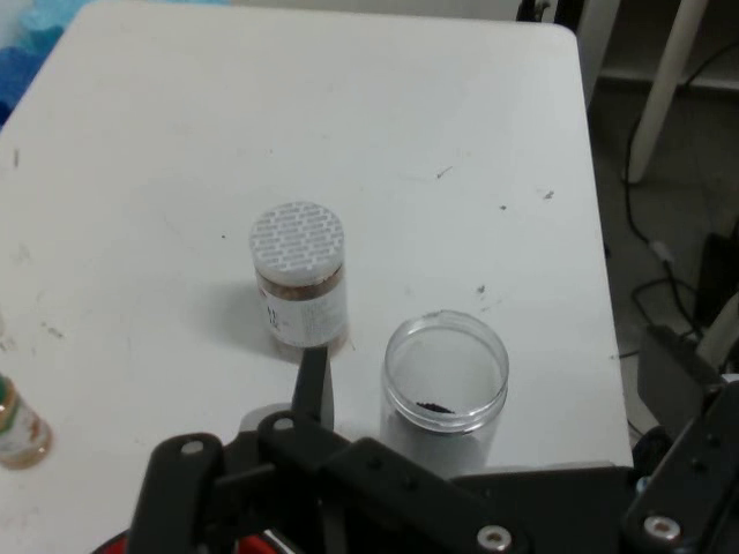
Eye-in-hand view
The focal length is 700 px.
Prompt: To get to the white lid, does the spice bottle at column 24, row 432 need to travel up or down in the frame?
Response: up

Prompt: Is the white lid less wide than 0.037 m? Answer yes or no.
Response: no

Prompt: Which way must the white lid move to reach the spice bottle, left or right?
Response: left

